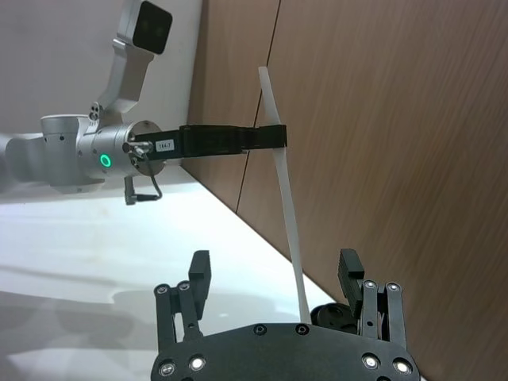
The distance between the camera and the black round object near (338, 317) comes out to 37.7 cm.
